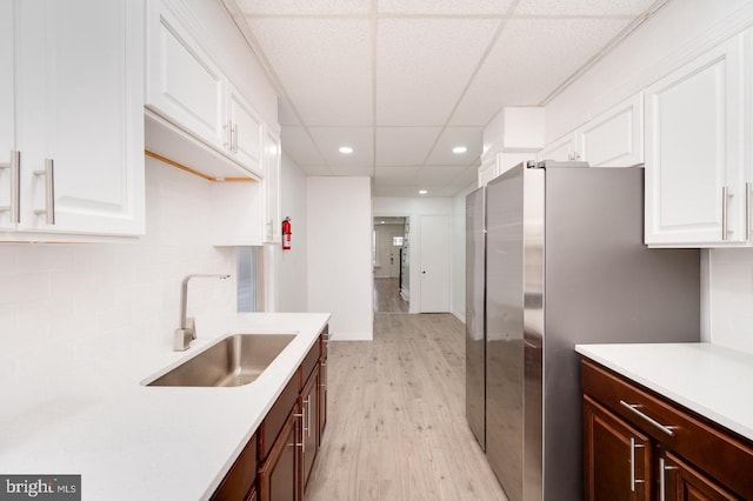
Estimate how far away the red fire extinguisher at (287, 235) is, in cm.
324.8
